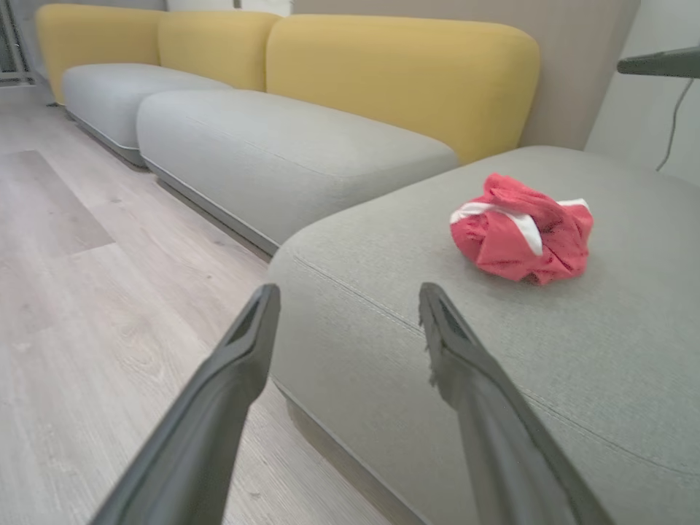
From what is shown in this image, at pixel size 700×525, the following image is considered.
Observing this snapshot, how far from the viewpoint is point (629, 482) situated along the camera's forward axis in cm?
27.5

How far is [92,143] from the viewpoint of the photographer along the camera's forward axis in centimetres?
191.0

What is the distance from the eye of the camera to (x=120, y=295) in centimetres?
88.8

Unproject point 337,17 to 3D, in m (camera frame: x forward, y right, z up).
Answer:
(1.420, -0.054, 1.009)

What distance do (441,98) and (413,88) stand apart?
0.12 meters

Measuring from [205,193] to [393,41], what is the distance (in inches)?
32.44

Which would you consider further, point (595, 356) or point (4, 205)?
point (4, 205)

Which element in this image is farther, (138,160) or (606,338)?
(138,160)

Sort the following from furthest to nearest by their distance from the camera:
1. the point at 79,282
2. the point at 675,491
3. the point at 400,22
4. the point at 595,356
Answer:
1. the point at 400,22
2. the point at 79,282
3. the point at 595,356
4. the point at 675,491

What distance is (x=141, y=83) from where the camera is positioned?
1506 millimetres

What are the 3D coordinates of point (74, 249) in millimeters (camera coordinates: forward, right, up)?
(1043, -809, 40)

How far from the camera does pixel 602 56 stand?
1.00m

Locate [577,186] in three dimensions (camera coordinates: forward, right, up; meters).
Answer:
(0.760, 0.501, 0.168)

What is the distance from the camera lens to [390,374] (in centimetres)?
38.5

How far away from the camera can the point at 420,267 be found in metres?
0.43

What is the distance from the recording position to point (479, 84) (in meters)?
1.03

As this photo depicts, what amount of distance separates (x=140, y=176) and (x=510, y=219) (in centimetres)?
167.1

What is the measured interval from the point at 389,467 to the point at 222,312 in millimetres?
576

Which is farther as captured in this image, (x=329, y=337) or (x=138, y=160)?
(x=138, y=160)

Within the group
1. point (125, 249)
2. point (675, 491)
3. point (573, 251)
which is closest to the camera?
point (675, 491)

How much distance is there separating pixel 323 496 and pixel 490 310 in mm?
391

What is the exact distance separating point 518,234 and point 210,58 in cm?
218.8

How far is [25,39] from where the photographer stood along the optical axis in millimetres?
2547
